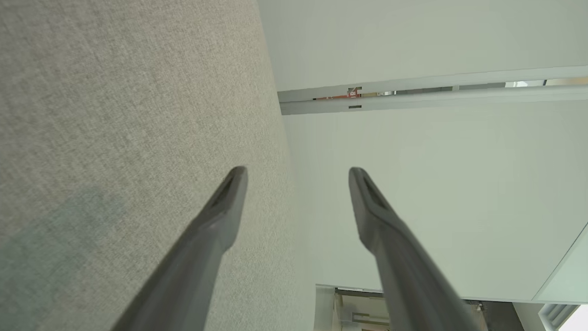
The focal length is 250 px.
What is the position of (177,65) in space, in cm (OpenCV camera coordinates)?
(-8.1, -6.9, 17.0)

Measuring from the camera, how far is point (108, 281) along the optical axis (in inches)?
4.89

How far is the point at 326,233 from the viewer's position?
1010 mm

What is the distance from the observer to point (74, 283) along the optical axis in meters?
0.11

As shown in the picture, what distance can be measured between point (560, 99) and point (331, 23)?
58.4cm

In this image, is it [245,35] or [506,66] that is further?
[506,66]

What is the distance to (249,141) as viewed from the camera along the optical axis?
0.27m

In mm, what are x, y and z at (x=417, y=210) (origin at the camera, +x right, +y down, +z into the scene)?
(425, 154, 858)

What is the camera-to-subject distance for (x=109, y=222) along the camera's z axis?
12.5 centimetres

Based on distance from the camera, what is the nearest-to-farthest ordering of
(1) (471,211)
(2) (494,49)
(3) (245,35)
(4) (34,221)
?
(4) (34,221), (3) (245,35), (2) (494,49), (1) (471,211)

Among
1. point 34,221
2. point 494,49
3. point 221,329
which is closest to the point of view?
point 34,221

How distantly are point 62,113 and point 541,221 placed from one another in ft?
3.79

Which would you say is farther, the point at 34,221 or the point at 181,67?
the point at 181,67

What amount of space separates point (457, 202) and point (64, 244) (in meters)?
0.95

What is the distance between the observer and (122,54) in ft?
0.43

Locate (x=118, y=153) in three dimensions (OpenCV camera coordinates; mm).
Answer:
(-93, -6, 129)

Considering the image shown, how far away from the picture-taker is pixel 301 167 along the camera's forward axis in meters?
0.84

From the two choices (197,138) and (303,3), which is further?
(303,3)

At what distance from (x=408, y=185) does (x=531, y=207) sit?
1.271 feet

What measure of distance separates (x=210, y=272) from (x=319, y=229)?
965 mm

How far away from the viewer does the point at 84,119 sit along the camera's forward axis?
0.371 ft

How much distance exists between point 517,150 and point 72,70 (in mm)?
913

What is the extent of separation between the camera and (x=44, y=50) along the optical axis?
97 mm
